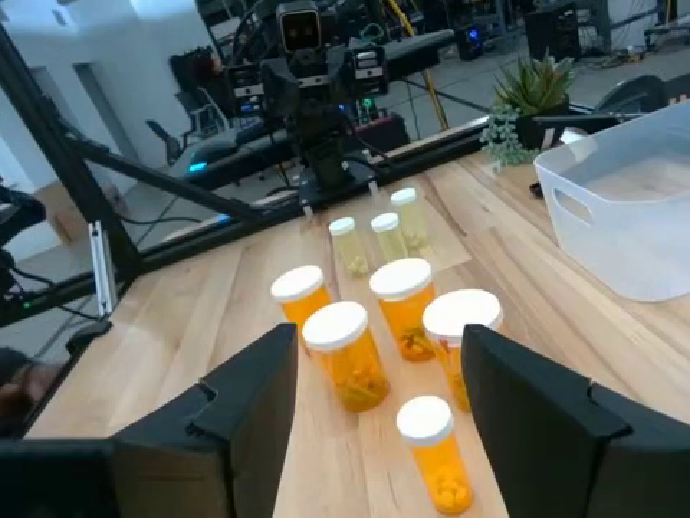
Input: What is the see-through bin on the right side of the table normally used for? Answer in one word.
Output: Storage
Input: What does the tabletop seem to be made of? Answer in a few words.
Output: Light-coloured wood
Input: Estimate how far pixel (574, 33) lies from the slim bottle at (431, 446) in the physical scene.
Output: approx. 478.5 centimetres
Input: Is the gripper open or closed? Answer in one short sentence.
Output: The gripper is open.
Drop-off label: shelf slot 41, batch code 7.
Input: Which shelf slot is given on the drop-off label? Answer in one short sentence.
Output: The label gives shelf slot 41.
